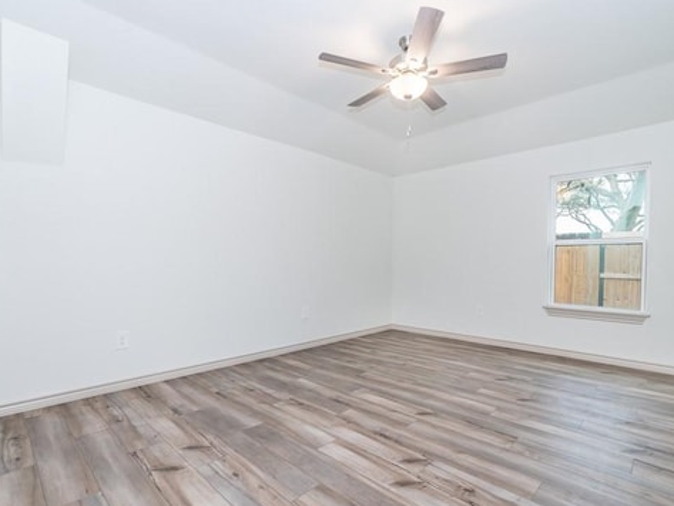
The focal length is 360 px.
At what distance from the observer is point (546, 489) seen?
1.53 m

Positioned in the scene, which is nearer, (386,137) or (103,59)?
(103,59)

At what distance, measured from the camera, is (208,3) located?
7.61ft

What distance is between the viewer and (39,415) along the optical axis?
8.13ft

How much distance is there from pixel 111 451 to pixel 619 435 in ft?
9.45

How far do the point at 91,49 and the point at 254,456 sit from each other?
2.81 metres

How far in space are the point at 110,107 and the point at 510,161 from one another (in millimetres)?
4012

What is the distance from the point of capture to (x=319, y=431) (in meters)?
2.18

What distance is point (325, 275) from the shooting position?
15.0ft

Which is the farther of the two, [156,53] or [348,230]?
[348,230]

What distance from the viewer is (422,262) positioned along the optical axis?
5.14m

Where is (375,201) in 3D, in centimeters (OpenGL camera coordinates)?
(58, 73, -526)

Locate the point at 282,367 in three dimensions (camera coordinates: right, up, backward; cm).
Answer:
(-51, -112, -356)

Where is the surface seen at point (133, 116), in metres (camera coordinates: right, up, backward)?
(-1.62, 1.09, -3.09)

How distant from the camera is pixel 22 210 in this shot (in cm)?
261

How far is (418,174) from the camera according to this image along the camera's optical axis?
17.1 feet

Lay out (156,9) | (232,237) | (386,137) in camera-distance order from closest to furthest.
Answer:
1. (156,9)
2. (232,237)
3. (386,137)

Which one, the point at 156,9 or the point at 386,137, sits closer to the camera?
the point at 156,9

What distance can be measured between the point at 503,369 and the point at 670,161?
8.05 feet

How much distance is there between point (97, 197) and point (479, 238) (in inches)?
156

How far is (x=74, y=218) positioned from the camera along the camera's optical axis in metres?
2.81

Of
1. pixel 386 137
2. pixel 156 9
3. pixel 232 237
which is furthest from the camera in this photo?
pixel 386 137

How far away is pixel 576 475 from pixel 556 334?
2546 millimetres
